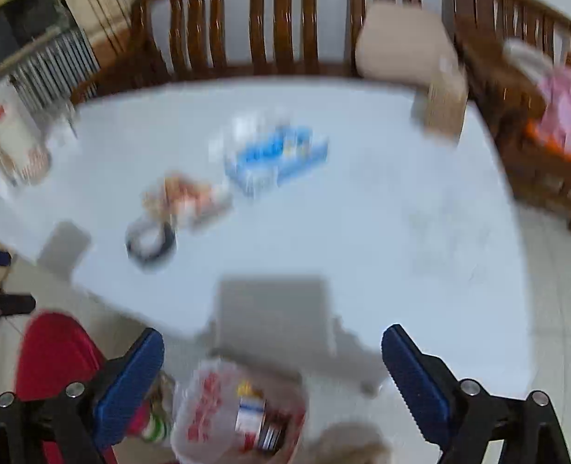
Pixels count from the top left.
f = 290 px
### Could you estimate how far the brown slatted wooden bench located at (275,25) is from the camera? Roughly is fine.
105 cm

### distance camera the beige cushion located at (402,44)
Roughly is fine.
83 cm

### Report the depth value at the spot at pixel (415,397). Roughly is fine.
8 cm

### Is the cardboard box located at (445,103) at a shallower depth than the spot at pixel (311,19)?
yes

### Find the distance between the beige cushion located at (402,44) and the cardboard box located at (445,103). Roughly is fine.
79 cm

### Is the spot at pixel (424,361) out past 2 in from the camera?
yes

